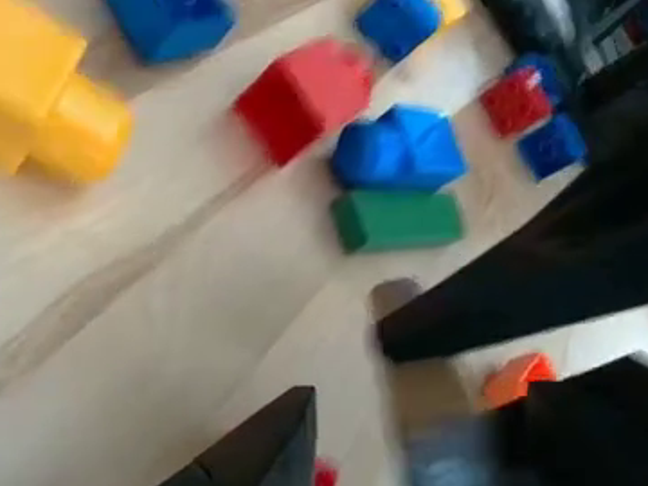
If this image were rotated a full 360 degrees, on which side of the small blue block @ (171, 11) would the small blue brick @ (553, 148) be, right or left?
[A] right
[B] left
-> [A] right
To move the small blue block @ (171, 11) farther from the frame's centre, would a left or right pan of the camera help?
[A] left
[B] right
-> [B] right
